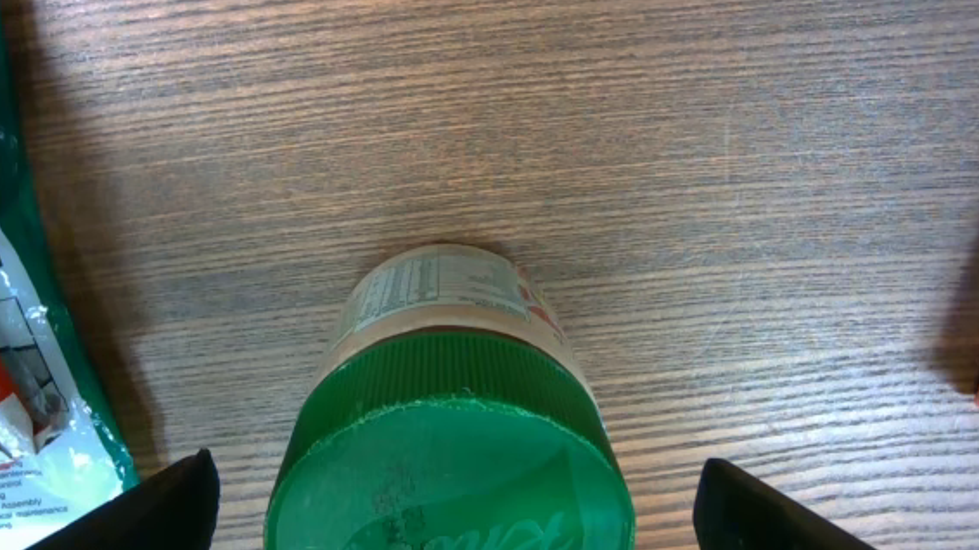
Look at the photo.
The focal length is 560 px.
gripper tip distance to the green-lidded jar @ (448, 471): 0.2 inches
